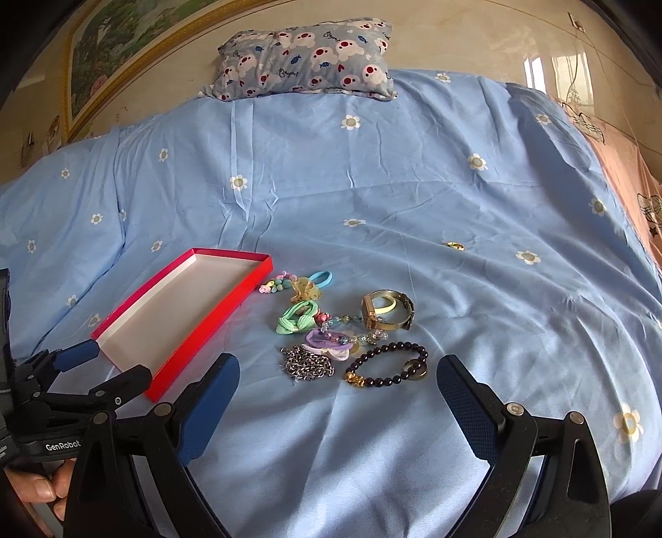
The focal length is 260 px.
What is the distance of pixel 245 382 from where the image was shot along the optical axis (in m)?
0.224

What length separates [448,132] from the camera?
49.4 centimetres

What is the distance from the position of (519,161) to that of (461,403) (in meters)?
0.662

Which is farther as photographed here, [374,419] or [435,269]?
[435,269]

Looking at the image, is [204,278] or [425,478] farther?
[204,278]

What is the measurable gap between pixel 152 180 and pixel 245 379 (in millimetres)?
774

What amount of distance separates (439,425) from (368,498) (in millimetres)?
73

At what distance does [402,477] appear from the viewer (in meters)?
0.127

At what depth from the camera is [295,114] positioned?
21.88 inches

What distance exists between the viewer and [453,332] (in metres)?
0.240

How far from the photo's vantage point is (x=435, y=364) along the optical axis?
21.2 centimetres

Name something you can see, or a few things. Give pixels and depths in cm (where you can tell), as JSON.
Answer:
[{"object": "bed", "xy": [414, 199], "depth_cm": 51.1}, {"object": "silver chain", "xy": [307, 364]}, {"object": "gold watch", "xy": [387, 311], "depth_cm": 29.3}, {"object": "dark bead bracelet", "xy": [389, 364]}]

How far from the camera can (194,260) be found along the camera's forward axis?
1.562ft

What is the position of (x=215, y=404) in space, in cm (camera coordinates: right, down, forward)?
(-4.6, 4.6, 8.1)

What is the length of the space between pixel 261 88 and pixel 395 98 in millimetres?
377

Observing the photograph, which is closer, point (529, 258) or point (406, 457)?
point (406, 457)

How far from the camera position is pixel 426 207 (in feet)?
1.618

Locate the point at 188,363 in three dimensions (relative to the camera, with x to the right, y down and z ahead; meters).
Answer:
(-0.176, 0.096, 0.256)
